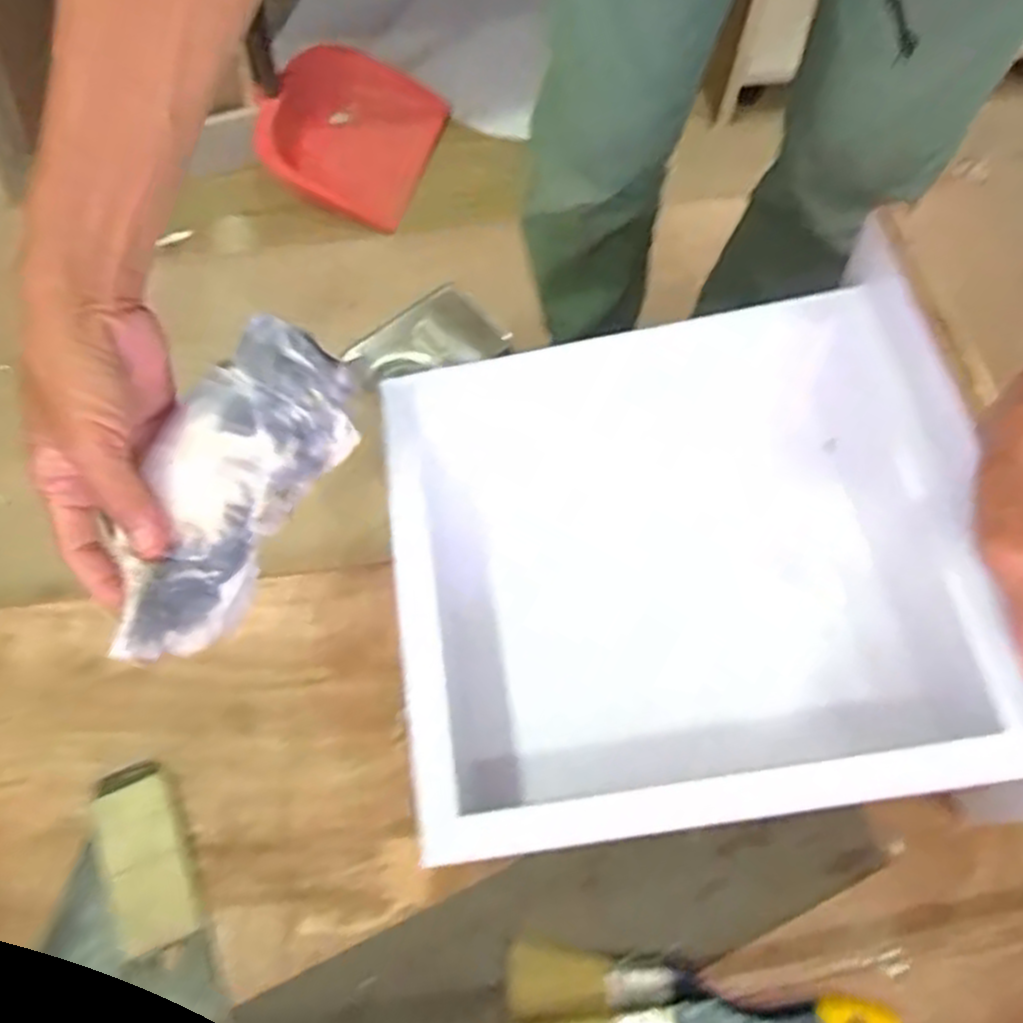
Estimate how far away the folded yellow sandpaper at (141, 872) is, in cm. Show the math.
Endpoints: (123, 768), (170, 946)
True span ~ 11.8 cm
Apparent span = sqrt((170 - 123)**2 + (946 - 768)**2) = 184 px
Focal length ~ 770 px
Distance from the camera = focal length * true span / apparent span = 770 * 11.8 / 184 = 49.4 cm
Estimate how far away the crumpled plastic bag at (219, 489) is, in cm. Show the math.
Endpoints: (320, 344), (112, 658)
True span ~ 19.9 cm
Apparent span = sqrt((320 - 112)**2 + (658 - 344)**2) = 377 px
Distance from the camera = focal length * true span / apparent span = 770 * 19.9 / 377 = 40.6 cm
